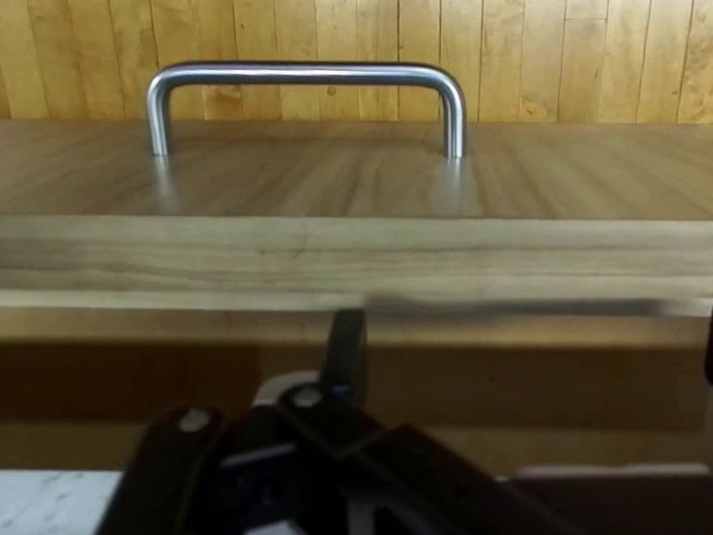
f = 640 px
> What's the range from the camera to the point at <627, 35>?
~33.2 in
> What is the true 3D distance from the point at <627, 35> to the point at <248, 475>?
~35.7 in
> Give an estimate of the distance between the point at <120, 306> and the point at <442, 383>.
~6.2 in
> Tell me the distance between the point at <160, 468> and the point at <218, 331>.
~7.6 in
